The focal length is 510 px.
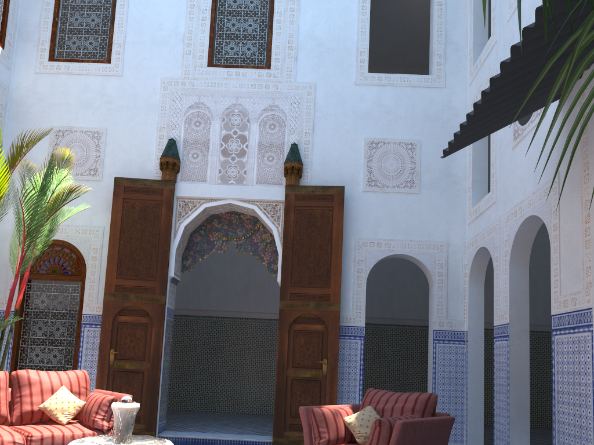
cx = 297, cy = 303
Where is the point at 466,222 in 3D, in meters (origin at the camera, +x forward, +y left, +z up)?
(4.94, -1.65, 0.78)

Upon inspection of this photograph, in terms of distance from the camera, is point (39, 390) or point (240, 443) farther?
point (240, 443)

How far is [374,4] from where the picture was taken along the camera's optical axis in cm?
630

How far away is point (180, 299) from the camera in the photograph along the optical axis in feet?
23.6

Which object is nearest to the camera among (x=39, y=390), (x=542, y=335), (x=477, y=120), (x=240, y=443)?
(x=477, y=120)

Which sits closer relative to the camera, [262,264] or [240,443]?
[240,443]

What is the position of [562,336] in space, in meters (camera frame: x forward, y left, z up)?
(3.00, -1.57, -0.20)

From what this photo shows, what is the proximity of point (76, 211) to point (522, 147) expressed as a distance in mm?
4042

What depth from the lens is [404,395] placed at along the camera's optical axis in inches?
131

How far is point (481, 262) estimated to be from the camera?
4717mm

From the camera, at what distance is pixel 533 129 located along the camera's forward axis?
3531 millimetres

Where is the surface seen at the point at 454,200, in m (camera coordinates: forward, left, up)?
(4.97, -1.54, 1.00)

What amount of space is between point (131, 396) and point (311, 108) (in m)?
3.28

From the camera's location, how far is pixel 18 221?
4.04 metres

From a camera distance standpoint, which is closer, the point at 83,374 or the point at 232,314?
the point at 83,374

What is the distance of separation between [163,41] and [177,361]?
13.1ft

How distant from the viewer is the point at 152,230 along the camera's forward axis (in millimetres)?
4885

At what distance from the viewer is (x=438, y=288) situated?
192 inches

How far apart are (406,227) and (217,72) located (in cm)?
248

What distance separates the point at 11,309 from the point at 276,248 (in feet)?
8.65

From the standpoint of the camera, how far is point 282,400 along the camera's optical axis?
4.69 m

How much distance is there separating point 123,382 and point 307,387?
171 cm

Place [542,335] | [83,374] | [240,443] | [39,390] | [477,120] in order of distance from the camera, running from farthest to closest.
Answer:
[542,335] → [240,443] → [83,374] → [39,390] → [477,120]
